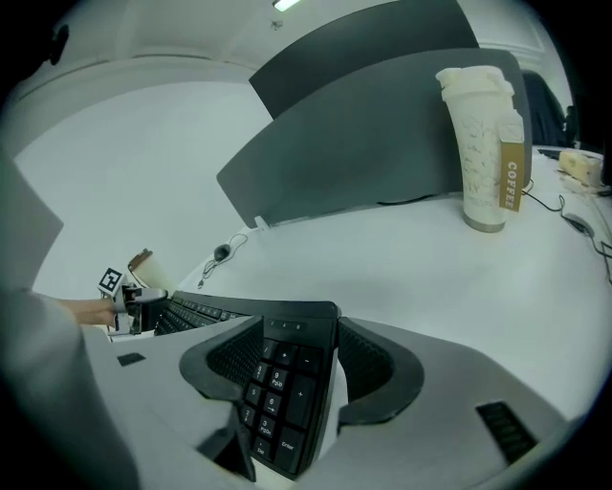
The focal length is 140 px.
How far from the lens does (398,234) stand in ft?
0.651

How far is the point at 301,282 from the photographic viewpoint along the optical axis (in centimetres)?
21.4

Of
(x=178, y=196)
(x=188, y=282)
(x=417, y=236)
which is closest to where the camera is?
(x=417, y=236)

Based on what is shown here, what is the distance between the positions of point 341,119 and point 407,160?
0.136m

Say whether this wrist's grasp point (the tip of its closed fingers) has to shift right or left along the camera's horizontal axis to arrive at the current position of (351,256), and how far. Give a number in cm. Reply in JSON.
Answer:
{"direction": "right", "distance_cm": 7.8}

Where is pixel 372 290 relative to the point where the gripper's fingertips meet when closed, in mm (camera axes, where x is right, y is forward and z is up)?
(84, 44, 3)

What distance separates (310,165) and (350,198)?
11.5 cm

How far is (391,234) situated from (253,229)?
1.732ft

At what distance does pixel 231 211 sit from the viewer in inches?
27.60

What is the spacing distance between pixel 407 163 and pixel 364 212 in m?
0.131

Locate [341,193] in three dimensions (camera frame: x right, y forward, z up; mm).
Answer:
(83, 306, 117)

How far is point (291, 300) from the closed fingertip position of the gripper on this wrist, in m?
0.090

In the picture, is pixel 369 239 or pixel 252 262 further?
pixel 252 262

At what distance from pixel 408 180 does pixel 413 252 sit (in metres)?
0.153

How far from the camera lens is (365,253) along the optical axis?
20.2 cm

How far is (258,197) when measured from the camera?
41.9cm

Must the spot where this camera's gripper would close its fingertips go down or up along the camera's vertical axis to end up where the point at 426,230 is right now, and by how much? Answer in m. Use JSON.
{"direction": "up", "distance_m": 0.077}

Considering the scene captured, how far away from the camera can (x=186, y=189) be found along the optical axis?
0.531 m

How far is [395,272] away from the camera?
0.504 ft

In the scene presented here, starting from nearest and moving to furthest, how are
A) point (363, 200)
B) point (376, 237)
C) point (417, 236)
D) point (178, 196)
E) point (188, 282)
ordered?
point (417, 236)
point (376, 237)
point (363, 200)
point (188, 282)
point (178, 196)

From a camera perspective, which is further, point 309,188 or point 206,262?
point 206,262

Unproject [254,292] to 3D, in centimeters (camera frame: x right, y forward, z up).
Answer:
(-8.8, 24.3, -8.2)

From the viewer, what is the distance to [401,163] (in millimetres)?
208

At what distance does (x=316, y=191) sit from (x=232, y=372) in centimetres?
34.2

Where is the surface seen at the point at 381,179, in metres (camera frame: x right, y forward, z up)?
(0.148, 0.246, 0.129)

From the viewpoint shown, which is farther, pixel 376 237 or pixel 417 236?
pixel 376 237

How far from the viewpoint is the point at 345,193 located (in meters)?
0.302
